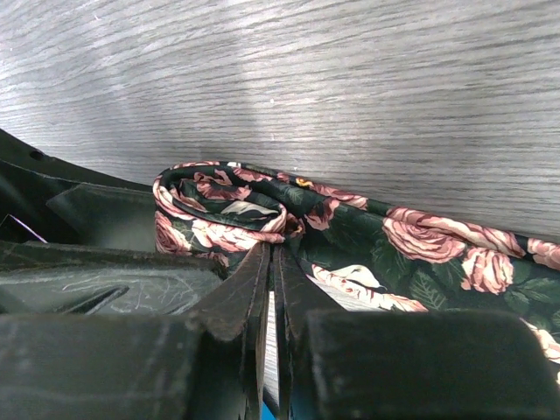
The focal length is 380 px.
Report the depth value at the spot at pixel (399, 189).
Roughly 0.124 m from the viewpoint.

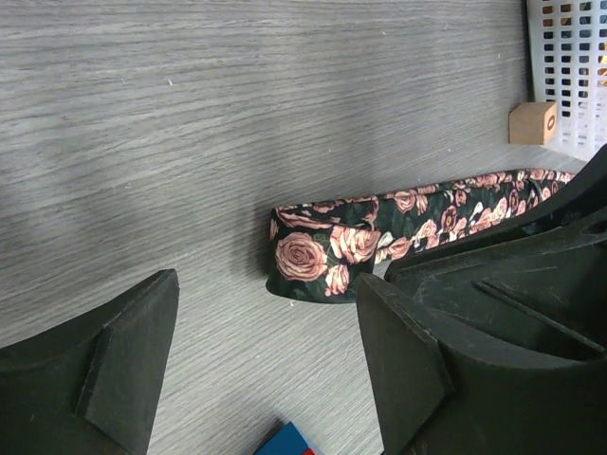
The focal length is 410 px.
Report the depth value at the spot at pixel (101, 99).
Roughly 0.136 m from the viewpoint.

